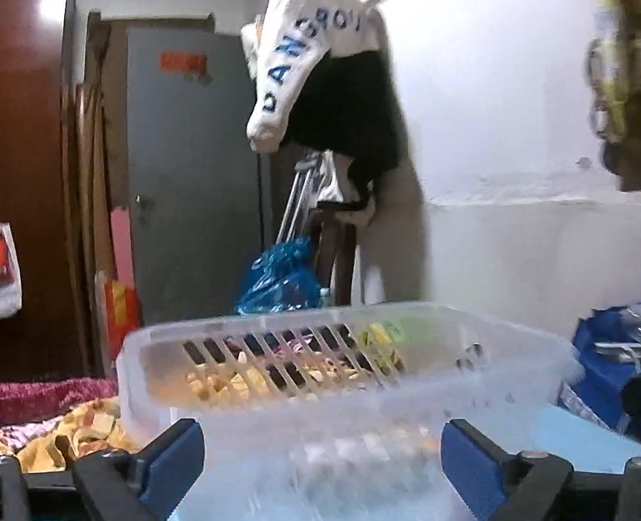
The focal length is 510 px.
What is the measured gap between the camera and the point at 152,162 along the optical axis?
8.537 ft

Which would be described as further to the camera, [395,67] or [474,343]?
[395,67]

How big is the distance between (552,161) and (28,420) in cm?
134.6

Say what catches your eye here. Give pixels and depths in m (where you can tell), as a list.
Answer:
- blue bag (612, 341): 0.772 m
- clear plastic basket (342, 368)
- grey door (187, 172): 2.688 m

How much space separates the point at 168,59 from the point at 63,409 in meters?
2.112

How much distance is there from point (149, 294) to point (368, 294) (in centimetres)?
140.5

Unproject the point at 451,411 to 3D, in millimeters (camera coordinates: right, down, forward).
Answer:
(70, 79, 252)

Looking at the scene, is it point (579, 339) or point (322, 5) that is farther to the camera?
point (322, 5)

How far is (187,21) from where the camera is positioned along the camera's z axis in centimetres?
274.5

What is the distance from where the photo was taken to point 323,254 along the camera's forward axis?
192.5 centimetres

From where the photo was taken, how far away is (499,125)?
1.118 m

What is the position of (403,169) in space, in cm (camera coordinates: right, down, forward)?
(25.1, -27.9, 150.6)

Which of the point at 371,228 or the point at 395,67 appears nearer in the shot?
the point at 395,67

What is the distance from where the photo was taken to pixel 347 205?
1600 mm

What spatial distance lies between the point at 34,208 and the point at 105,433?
1.504m

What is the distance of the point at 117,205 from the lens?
103.08 inches

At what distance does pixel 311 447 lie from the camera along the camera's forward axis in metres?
0.230

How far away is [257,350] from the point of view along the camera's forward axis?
1.297 feet
